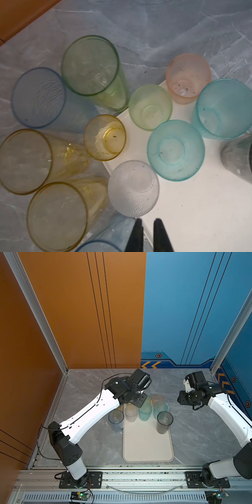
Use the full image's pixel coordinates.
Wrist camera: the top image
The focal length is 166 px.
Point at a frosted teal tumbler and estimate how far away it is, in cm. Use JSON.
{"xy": [175, 150], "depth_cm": 22.8}
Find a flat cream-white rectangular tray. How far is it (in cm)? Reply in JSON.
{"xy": [225, 233], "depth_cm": 31.5}
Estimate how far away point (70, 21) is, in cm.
40.2
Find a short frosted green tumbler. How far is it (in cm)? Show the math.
Pixel: (150, 107)
Endpoints: (131, 119), (168, 93)
Apparent size = √((168 − 131)² + (119 − 93)²) = 45 px
Actual size ≈ 7.3 cm
Distance from the camera = focal length × actual size / apparent size = 166 × 7.3 / 45 = 26.9 cm
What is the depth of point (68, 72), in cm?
24.3
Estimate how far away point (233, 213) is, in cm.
31.7
